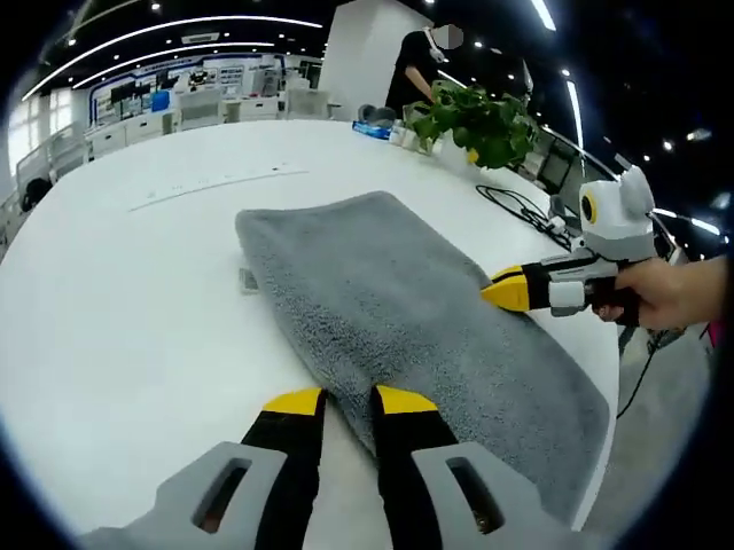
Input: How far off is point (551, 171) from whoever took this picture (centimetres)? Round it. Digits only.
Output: 427
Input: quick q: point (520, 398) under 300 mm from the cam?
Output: yes
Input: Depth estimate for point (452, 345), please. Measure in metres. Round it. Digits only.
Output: 0.15
